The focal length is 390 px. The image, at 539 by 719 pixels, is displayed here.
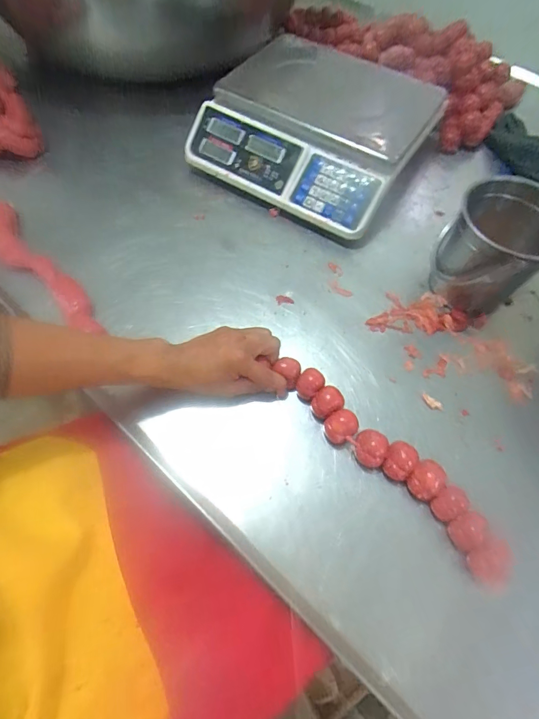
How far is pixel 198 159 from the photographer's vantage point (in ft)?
2.053

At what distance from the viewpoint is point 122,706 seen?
0.323 m

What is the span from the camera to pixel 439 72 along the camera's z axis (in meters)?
0.696

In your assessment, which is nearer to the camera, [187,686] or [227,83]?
[187,686]

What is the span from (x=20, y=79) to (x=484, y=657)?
126.0 centimetres

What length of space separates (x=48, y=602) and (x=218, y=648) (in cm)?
16.5

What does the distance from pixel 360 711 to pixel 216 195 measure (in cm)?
119.8

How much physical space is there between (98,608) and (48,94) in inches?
38.35

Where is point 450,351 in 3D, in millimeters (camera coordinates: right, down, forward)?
(241, -11, 522)

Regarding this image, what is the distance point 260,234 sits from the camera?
23.54 inches

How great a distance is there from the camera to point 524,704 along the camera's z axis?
380 millimetres

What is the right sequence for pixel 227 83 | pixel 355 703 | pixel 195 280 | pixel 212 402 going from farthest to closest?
pixel 355 703 > pixel 227 83 > pixel 195 280 > pixel 212 402

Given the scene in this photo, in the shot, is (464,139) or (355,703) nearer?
(464,139)

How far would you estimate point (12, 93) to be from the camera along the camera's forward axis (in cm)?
68.9

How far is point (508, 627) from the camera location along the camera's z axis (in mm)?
412

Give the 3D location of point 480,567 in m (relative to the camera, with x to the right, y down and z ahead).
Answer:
(0.214, 0.212, 0.398)

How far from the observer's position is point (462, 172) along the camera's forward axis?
69.8 cm

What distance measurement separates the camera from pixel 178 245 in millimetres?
588

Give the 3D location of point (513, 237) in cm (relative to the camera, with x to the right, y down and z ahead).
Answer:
(31.5, -15.7, 50.7)

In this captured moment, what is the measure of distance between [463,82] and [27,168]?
0.768m

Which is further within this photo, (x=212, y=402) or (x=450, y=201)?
(x=450, y=201)

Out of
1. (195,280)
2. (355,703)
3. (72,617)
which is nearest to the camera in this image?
(72,617)

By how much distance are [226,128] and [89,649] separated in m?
0.684
